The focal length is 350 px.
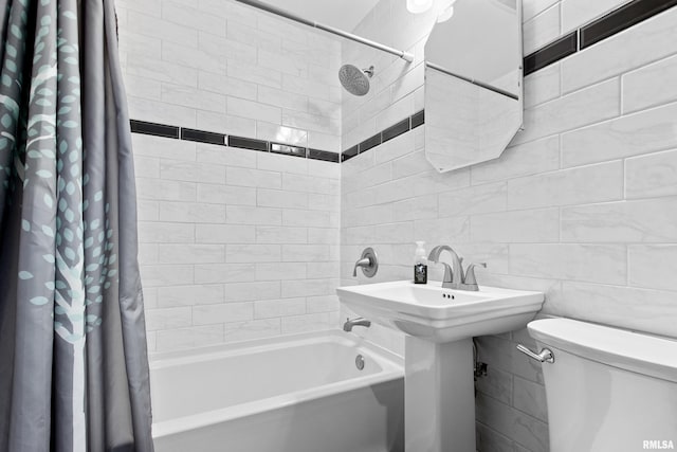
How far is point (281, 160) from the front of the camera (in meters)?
2.22

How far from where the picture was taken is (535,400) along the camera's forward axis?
116cm

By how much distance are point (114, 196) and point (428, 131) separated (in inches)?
51.2

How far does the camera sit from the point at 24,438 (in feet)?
2.05

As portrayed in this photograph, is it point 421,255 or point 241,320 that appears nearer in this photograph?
point 421,255

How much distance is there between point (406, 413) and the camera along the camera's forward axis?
4.27ft

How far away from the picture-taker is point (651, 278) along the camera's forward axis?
886 mm

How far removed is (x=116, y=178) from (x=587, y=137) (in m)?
1.27

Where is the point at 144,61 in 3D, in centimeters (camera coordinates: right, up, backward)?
(-105, 88, -186)

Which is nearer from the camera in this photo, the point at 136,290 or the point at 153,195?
the point at 136,290

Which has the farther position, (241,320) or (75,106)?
(241,320)

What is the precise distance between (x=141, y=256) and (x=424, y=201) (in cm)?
149

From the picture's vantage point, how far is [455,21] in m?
1.50

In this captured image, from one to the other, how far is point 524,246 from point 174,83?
6.34ft

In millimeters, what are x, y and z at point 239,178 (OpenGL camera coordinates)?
(-597, 287, -2084)

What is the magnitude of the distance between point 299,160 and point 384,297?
1.39m

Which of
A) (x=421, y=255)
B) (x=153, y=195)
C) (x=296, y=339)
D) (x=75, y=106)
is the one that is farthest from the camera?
(x=296, y=339)

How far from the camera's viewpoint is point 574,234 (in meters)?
1.05

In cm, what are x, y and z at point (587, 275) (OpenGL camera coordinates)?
(73, -15, -102)

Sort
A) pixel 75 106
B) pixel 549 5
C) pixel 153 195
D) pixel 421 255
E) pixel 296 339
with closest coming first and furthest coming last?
pixel 75 106 < pixel 549 5 < pixel 421 255 < pixel 153 195 < pixel 296 339

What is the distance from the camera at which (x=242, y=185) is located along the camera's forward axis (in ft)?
6.86

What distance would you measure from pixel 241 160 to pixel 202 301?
2.81 ft

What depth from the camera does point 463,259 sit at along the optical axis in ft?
4.70
